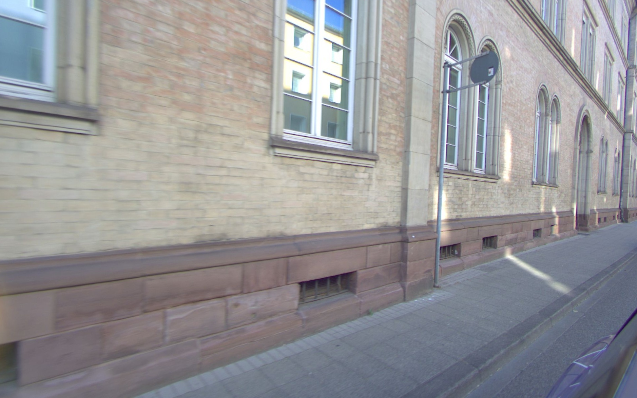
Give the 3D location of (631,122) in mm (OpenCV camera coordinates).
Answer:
(20761, -4876, 22645)

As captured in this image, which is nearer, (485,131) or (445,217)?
(445,217)

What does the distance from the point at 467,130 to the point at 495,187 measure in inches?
65.8

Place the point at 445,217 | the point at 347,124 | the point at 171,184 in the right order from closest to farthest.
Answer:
the point at 171,184, the point at 347,124, the point at 445,217

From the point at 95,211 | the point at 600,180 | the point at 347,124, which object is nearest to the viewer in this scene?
the point at 95,211

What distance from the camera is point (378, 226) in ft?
13.7

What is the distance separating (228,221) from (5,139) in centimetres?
145

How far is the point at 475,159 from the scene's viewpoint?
287 inches

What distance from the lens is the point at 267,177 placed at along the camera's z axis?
3.06 meters

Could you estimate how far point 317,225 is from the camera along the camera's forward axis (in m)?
3.47

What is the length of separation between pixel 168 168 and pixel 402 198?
304 cm

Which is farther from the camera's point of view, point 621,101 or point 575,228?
point 621,101

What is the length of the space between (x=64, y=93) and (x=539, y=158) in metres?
11.8

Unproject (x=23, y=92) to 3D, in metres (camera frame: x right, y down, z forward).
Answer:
(-1.81, -0.63, 2.03)

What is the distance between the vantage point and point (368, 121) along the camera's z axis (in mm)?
4016

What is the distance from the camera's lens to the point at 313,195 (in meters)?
3.43

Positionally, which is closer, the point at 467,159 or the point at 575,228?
the point at 467,159

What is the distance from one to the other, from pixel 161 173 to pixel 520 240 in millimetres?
8852

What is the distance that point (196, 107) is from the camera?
101 inches

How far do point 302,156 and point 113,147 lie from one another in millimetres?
1621

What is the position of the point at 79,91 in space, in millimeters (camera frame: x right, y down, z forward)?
(-1461, -635, 2029)

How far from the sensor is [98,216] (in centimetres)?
214

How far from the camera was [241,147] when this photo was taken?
2850mm
